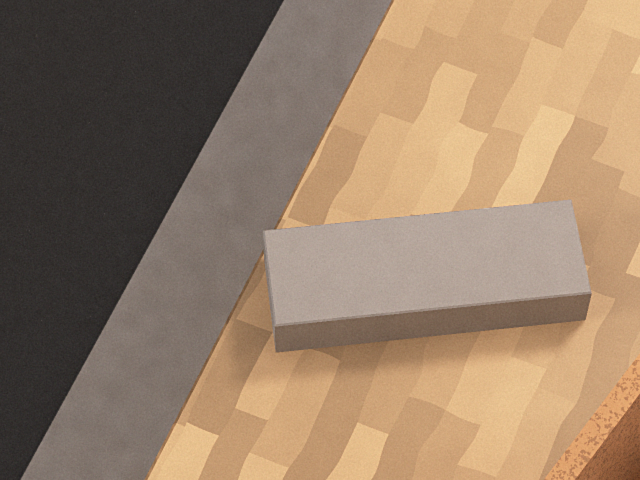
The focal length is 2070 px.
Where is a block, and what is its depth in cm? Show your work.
Position in the image: (425, 275)
Opposite edges: (268, 291), (583, 258)
Size in the image = sqrt((583 - 268)^2 + (291 - 258)^2) = 317 px
Real size ≈ 16.8 cm
Depth = focal length * real size / size in the image = 2070 * 16.8 / 317 = 109.7 cm
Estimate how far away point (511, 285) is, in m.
1.09
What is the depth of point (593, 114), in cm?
117.9
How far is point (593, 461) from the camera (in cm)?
83.7
